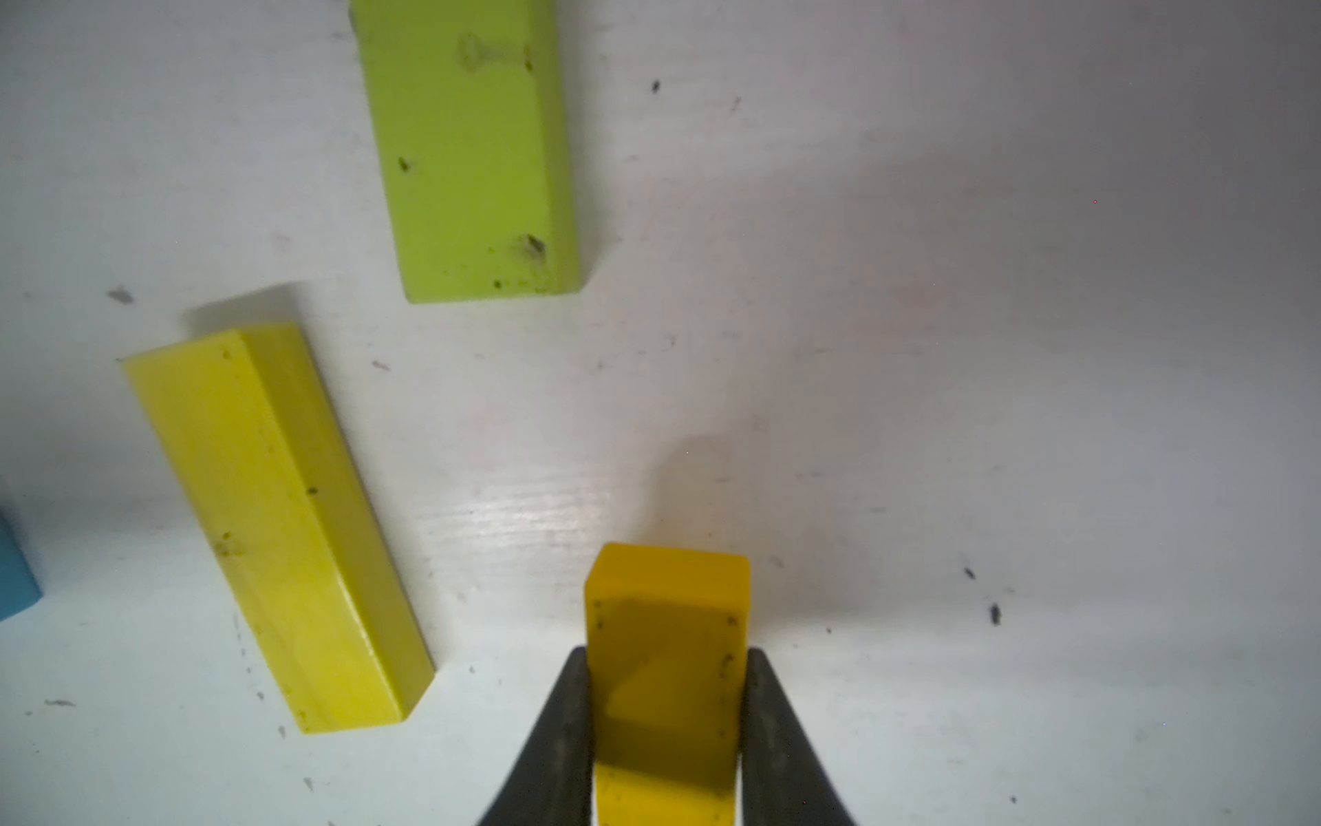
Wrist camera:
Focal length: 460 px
length estimate for the short yellow block @ [231, 397] = 3.5in.
camera range to the short yellow block @ [231, 397] = 3.6in.
